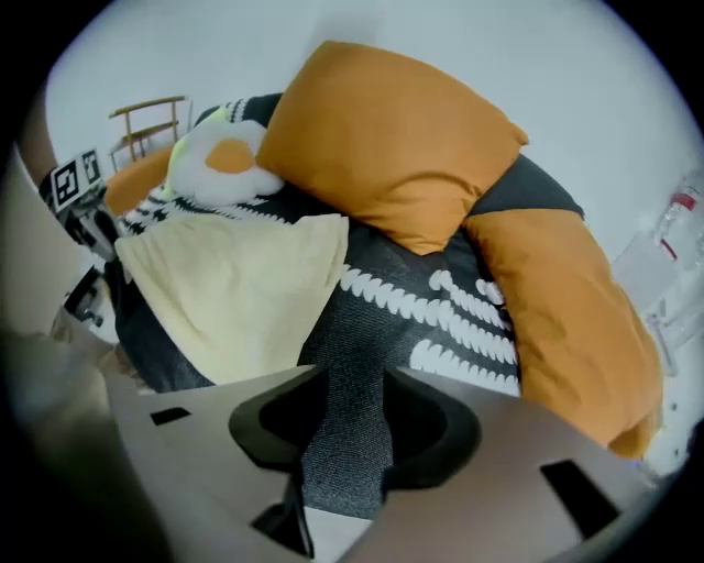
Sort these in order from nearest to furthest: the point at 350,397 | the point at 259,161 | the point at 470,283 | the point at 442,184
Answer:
the point at 350,397 < the point at 442,184 < the point at 470,283 < the point at 259,161

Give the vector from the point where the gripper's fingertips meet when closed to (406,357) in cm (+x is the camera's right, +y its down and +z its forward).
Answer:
(6.4, 2.9, 6.2)

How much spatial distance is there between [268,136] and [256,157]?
2.89 inches

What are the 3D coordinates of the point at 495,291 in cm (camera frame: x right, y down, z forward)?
(26.1, 1.7, 25.3)

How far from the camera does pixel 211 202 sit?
0.982 feet

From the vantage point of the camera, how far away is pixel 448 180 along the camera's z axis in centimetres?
22.7

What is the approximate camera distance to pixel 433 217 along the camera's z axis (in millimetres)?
263

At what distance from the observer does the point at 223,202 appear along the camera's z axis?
1.018 ft

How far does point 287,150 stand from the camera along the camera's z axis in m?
0.285

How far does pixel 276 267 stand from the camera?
0.207 meters

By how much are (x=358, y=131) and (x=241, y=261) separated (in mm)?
282

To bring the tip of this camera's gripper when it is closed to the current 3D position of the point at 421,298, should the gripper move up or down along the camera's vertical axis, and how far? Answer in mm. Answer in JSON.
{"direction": "up", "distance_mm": 31}

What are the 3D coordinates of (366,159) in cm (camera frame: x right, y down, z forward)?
(2.2, -21.1, 24.7)

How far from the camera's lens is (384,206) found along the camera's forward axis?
27.9cm

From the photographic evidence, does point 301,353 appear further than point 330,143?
No

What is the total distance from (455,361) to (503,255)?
0.226 m

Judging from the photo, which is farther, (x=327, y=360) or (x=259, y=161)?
(x=259, y=161)

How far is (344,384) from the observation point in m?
0.147

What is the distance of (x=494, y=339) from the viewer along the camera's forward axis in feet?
0.663

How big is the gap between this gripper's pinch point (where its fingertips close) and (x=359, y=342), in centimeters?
7.1

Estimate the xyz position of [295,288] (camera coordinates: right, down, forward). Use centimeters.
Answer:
(-7.3, 0.7, 20.1)

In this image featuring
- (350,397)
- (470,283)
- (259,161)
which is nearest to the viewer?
(350,397)

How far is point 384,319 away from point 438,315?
73mm

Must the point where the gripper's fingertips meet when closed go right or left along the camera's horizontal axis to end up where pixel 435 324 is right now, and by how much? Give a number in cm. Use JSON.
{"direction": "right", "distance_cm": 10.9}

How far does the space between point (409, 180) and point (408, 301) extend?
196 millimetres

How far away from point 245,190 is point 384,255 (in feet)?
1.193
